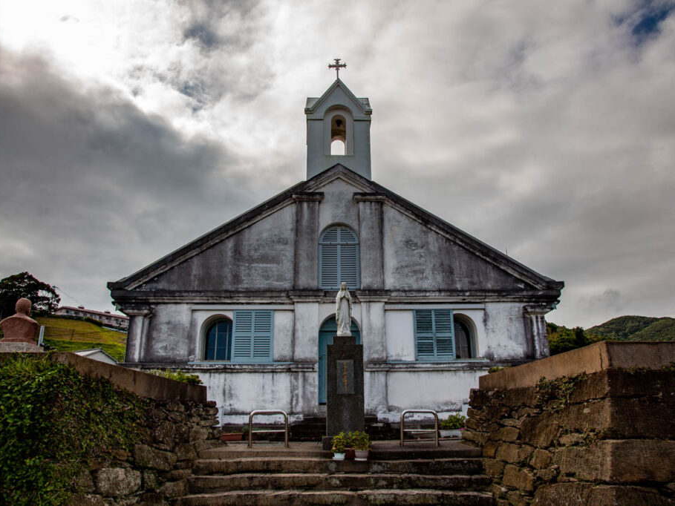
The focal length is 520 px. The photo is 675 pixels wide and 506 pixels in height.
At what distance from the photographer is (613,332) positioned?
36416 mm

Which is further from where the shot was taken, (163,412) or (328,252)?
(328,252)

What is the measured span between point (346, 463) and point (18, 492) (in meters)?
5.37

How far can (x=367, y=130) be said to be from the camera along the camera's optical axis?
21040 millimetres

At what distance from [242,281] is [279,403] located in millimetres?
4102

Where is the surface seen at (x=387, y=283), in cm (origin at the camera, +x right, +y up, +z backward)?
(168, -102, -1725)

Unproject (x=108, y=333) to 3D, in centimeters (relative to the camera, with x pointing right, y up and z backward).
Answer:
(-2705, -953, -6221)

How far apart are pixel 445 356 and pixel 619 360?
11.1 metres

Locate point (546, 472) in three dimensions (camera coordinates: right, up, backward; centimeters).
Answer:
(266, -280, -655)

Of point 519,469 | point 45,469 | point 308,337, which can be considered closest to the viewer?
point 45,469

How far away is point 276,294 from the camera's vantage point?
55.4 ft

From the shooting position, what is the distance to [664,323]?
102ft

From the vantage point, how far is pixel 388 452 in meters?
9.63

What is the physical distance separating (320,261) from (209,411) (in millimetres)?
7683

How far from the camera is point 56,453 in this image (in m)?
5.75

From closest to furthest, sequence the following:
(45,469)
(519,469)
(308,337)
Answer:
(45,469) → (519,469) → (308,337)

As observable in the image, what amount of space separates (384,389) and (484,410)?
269 inches

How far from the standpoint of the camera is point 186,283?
55.9ft

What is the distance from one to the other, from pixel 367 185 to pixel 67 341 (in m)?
45.6

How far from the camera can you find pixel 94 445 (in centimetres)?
639

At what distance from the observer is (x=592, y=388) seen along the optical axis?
19.2ft

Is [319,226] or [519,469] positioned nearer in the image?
[519,469]

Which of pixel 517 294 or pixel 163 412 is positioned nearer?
pixel 163 412
